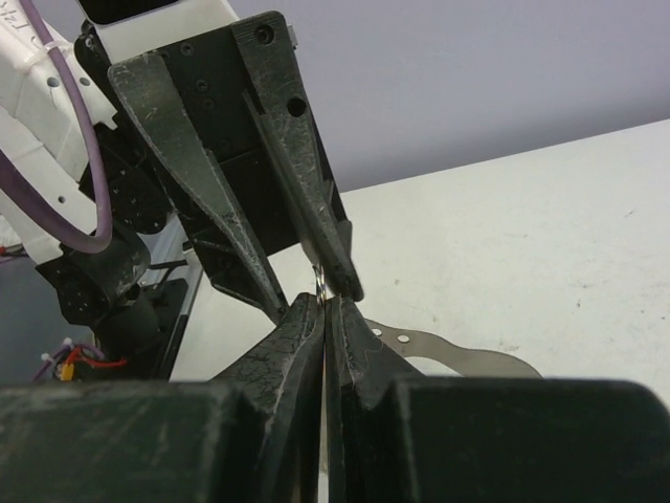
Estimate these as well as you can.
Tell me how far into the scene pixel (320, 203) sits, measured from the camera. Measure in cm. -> 16.4 cm
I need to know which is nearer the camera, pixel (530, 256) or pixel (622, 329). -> pixel (622, 329)
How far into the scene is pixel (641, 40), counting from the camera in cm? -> 61.8 cm
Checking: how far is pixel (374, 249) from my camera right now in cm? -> 55.5 cm
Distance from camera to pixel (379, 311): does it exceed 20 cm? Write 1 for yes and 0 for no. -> 1
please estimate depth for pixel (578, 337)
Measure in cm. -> 38.5 cm
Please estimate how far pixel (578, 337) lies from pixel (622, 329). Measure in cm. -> 3.7 cm
